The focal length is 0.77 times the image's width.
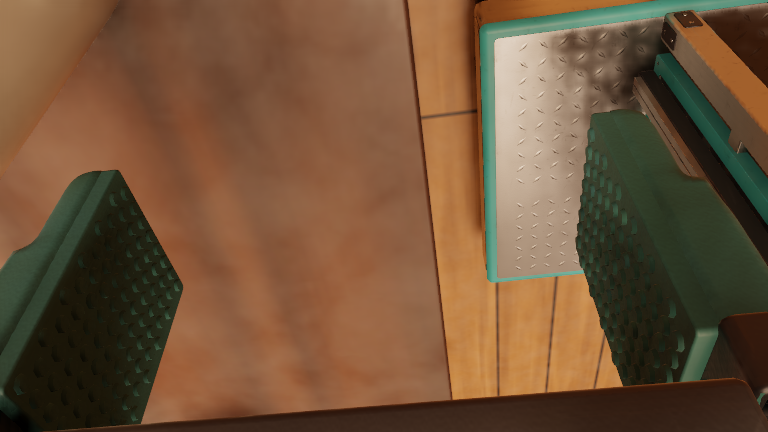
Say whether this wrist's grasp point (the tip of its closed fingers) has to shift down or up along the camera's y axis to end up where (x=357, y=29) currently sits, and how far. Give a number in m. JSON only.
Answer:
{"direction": "up", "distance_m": 0.055}

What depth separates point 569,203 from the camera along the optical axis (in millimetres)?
1060

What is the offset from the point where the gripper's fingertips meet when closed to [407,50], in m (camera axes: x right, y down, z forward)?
(0.012, -0.050, 0.053)

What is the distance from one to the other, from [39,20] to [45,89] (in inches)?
0.59

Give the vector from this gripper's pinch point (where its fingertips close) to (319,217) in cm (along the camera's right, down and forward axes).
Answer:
(-2.0, 0.2, 10.1)

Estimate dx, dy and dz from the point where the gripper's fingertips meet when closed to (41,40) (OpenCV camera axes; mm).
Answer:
(-61, -32, -17)

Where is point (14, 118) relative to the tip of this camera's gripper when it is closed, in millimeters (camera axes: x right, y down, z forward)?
(-63, -16, -23)

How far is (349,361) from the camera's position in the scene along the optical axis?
0.299 meters

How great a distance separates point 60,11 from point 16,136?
0.093 feet

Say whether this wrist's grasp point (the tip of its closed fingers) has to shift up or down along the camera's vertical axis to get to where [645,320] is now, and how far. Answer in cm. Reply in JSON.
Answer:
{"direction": "down", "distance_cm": 1.8}

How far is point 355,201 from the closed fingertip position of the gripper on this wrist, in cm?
9.6

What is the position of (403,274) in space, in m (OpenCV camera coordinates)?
(0.008, 0.025, 0.255)

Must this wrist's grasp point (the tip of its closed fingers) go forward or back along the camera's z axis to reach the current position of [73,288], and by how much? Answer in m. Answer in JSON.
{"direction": "back", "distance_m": 0.028}

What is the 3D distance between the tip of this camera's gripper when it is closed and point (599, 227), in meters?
0.050

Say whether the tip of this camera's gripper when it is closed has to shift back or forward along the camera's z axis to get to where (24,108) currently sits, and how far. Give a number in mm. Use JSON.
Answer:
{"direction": "back", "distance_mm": 19}

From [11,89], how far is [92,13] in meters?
0.044

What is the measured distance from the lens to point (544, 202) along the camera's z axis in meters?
1.058

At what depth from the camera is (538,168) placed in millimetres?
1006

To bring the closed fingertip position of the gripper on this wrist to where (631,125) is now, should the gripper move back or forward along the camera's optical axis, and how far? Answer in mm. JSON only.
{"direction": "back", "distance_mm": 23}

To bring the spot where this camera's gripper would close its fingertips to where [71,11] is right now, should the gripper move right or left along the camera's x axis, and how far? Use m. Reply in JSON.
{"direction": "left", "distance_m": 0.062}
